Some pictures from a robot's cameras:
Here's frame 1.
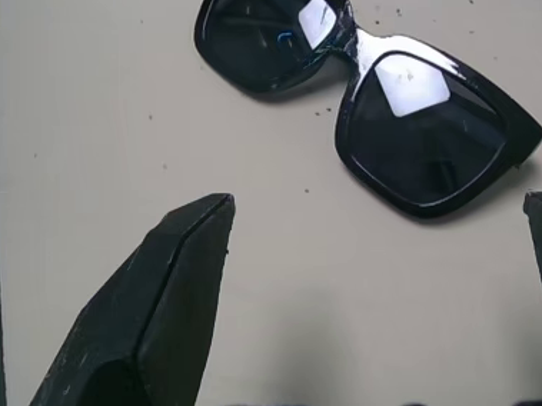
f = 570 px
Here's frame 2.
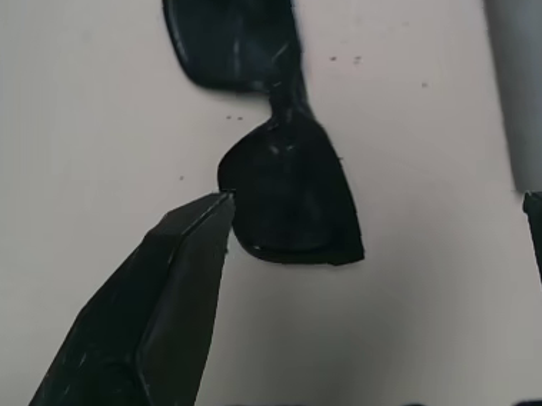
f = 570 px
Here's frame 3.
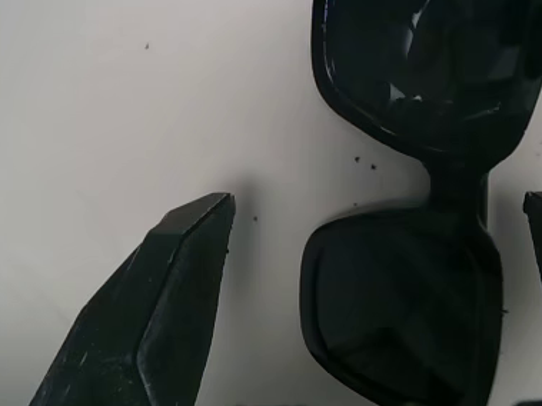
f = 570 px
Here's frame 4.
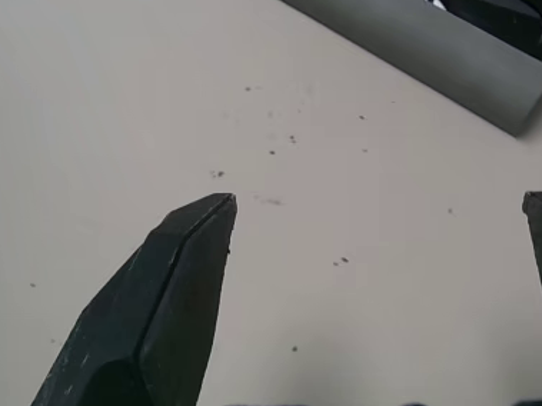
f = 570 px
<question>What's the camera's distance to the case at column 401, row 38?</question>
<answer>242 millimetres.</answer>
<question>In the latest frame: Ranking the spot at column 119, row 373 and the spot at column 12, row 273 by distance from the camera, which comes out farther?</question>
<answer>The spot at column 12, row 273.</answer>
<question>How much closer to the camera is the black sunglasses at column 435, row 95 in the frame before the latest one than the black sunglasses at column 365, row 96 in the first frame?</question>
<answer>74 millimetres.</answer>
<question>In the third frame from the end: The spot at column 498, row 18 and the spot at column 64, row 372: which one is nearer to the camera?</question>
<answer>The spot at column 64, row 372.</answer>
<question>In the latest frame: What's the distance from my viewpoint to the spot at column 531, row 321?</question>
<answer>195 millimetres.</answer>
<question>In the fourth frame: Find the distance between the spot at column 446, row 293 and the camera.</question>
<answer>199 millimetres.</answer>
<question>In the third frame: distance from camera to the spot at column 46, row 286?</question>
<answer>155 millimetres.</answer>
